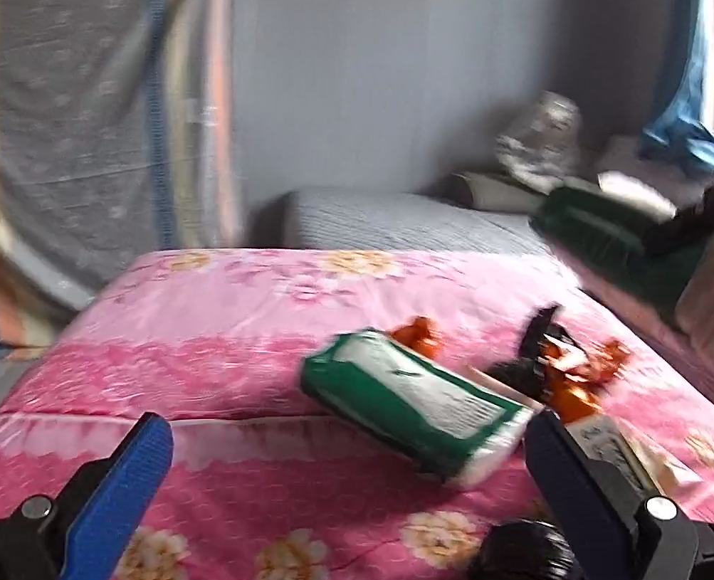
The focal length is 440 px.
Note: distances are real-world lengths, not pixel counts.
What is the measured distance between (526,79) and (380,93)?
0.801 metres

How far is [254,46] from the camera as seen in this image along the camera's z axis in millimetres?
1670

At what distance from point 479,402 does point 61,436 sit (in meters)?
0.318

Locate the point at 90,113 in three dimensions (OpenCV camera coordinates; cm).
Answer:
(-88.6, -59.0, 117.8)

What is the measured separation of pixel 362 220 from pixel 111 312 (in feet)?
3.459

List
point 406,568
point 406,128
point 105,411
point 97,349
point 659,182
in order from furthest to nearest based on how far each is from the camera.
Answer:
point 406,128 > point 659,182 > point 97,349 > point 105,411 > point 406,568

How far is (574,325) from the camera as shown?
496 mm

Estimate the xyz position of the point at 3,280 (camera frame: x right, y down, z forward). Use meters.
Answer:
(-1.333, -0.035, 1.254)

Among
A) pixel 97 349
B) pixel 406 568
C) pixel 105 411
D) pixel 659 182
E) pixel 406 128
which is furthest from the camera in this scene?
pixel 406 128

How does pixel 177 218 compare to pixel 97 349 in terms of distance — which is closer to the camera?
pixel 97 349

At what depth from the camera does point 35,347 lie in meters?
1.341

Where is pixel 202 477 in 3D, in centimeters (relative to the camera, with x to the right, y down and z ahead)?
(-10.3, 12.5, 26.1)

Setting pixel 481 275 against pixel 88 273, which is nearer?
pixel 481 275

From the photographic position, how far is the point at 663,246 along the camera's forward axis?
0.637ft

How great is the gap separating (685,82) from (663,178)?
0.496 m

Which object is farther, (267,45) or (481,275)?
(267,45)

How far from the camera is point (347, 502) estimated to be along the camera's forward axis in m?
0.252

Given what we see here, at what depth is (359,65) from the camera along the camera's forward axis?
5.905 ft

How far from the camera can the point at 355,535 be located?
227 mm

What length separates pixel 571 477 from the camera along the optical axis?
0.278 feet

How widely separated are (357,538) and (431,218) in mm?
1447

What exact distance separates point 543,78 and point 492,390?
2210 millimetres

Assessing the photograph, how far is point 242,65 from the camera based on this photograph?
1.691 metres
